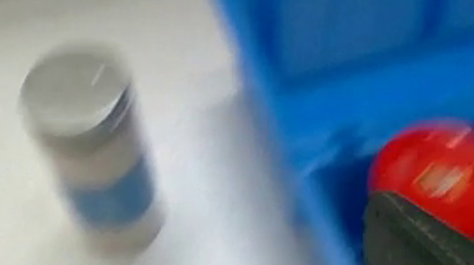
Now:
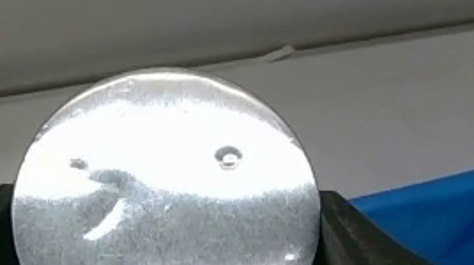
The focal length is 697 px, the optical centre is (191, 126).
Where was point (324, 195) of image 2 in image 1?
on the gripper
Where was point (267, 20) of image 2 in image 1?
out of view
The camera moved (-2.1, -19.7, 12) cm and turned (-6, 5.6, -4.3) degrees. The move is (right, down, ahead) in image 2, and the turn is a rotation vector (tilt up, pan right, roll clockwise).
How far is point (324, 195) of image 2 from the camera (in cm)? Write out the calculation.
Same point in image 1: it moves with the camera, so can't triangulate
Estimated depth: about 13.9 cm
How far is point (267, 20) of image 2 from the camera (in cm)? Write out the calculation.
Same point in image 1: out of view, so can't triangulate
Estimated depth: about 52.2 cm
